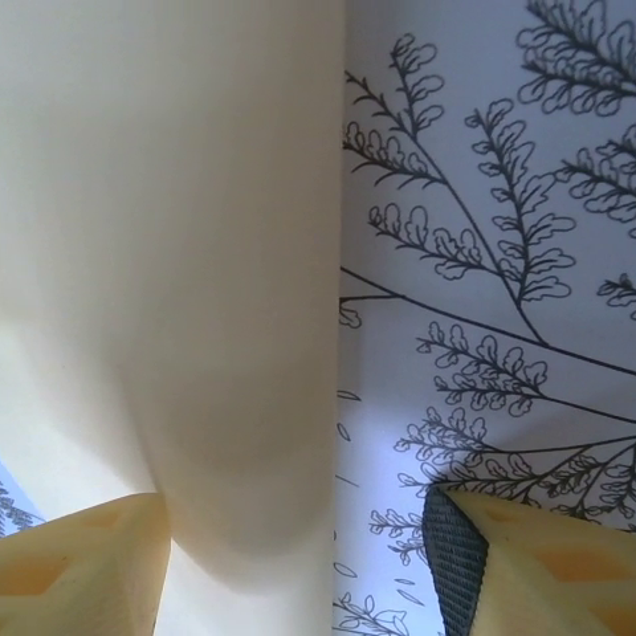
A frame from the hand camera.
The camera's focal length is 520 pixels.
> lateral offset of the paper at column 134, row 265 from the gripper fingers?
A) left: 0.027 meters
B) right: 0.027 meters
A)
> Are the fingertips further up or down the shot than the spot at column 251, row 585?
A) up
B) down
A)
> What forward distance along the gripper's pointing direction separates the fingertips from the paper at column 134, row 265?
0.009 meters
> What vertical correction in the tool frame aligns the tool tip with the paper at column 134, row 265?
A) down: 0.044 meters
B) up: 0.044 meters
B)
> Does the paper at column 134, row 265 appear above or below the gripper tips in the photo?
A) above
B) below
A)
